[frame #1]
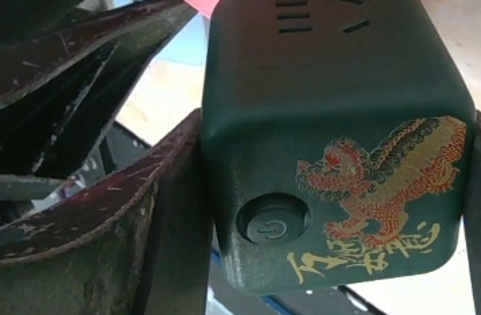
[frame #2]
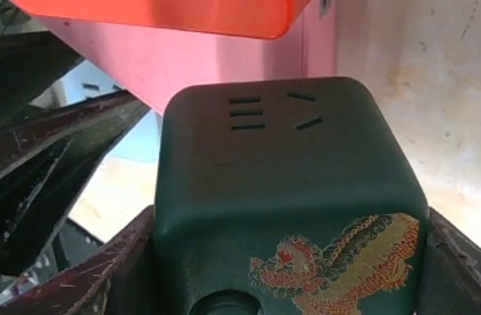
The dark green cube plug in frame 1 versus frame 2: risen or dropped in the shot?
risen
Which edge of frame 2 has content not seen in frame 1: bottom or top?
top
